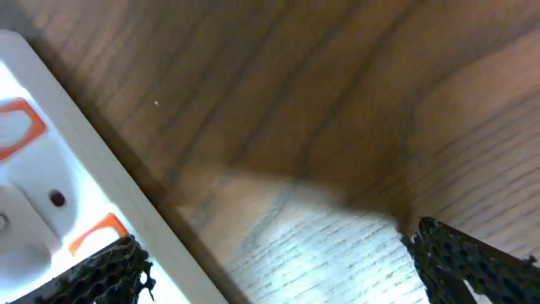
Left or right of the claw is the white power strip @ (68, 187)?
Left, I think.

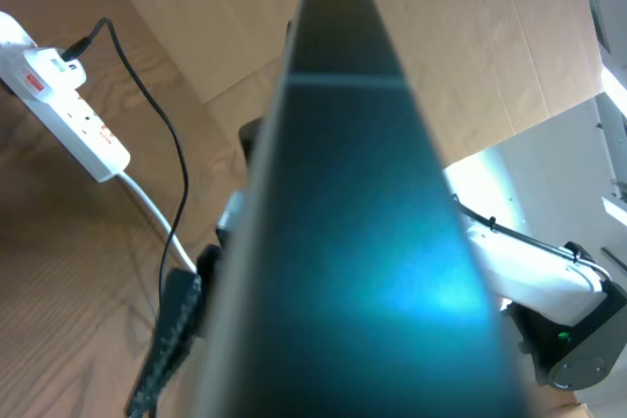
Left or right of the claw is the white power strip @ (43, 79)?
Left, I think.

